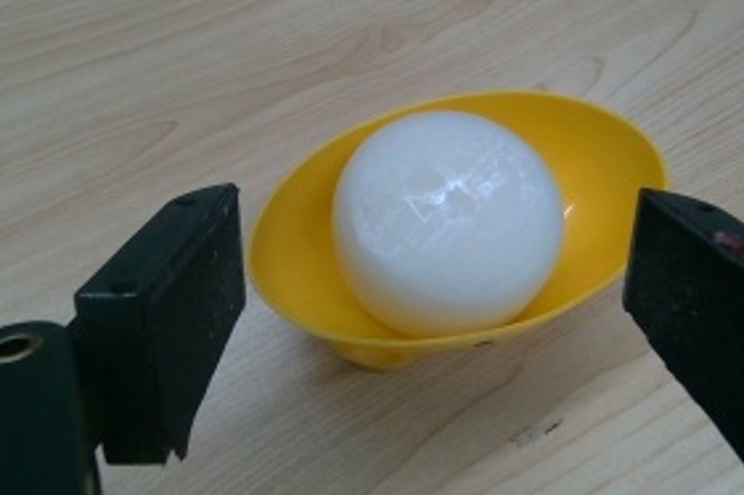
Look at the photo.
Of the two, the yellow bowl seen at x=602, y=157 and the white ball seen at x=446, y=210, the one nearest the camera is the white ball.
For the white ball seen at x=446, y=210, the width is 0.06 meters.
